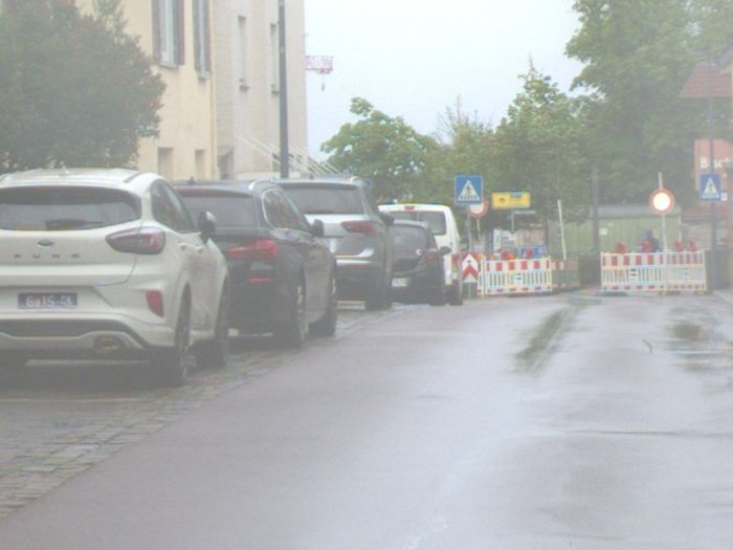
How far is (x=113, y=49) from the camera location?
47594 millimetres

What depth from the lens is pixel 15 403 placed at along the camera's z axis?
2369 centimetres

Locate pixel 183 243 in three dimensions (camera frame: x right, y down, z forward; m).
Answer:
(-1.26, -0.21, 24.72)

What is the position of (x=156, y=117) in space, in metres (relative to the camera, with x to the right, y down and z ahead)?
(-2.79, -2.08, 47.66)

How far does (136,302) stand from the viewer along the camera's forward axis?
2460 cm

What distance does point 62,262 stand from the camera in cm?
2464

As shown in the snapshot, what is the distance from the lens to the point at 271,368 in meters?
27.4

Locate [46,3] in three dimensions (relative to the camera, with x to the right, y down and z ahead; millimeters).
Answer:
(-4305, -3620, 48211)

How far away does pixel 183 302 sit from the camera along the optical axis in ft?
81.0

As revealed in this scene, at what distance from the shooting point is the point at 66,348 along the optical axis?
24680 mm

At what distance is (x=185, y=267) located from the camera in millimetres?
24766

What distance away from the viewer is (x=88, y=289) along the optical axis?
2454cm
